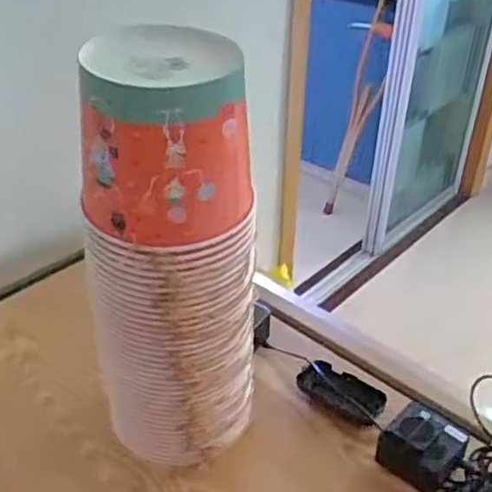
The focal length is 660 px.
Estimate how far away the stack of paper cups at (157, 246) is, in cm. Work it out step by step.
Edge pixels: (165, 24), (173, 465)
Physical span ≈ 41.5 cm
Apparent span = √((173 - 165)² + (465 - 24)²) = 441 px
Distance = focal length · physical span / apparent span = 660 · 41.5 / 441 = 62.1 cm
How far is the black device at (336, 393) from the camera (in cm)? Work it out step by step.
Edge pixels: (300, 370), (380, 415)
Physical span ≈ 11.2 cm
Apparent span = √((380 - 300)² + (415 - 370)²) = 92 px
Distance = focal length · physical span / apparent span = 660 · 11.2 / 92 = 80.3 cm
